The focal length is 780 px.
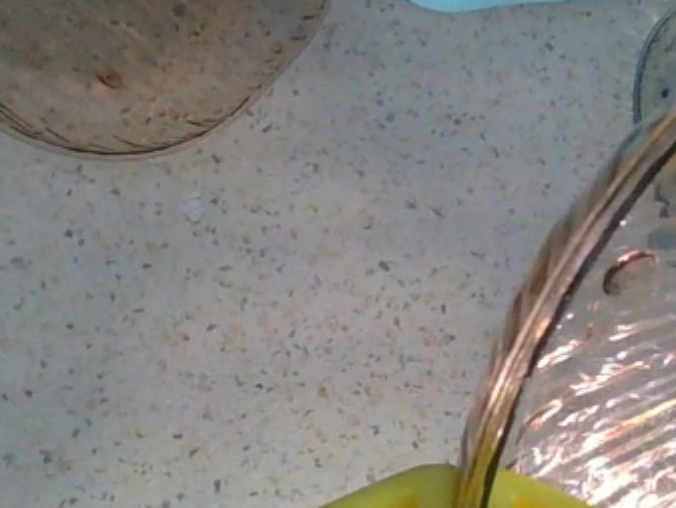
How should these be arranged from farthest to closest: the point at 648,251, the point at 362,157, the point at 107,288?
the point at 362,157 > the point at 107,288 > the point at 648,251

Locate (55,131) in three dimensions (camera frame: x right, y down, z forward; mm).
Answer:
(-88, -39, 259)

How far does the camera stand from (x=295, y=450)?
284 mm

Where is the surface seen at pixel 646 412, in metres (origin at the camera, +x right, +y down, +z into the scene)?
(0.047, 0.024, 0.114)

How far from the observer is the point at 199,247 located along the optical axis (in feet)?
0.919

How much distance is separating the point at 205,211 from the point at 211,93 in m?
0.042

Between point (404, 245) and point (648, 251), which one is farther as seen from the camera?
point (404, 245)

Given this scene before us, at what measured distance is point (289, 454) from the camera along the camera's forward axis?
28.4cm

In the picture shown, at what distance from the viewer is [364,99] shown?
0.301 metres

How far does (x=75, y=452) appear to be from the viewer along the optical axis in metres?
0.264

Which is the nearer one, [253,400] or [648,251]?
[648,251]

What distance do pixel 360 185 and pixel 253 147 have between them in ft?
0.137

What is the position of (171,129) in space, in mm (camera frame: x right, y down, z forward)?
(-56, -43, 277)

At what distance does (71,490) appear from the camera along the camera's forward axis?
263 millimetres

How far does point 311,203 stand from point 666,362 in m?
0.193

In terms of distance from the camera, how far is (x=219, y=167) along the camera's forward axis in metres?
0.284

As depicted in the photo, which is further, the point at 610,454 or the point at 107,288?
the point at 107,288

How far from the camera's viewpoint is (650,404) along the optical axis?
0.373 ft

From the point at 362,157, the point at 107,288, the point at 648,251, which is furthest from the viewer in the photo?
the point at 362,157

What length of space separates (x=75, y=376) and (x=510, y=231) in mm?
169

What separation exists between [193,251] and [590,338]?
0.194 m

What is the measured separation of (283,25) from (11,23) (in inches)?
3.51

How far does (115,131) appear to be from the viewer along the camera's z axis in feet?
0.897
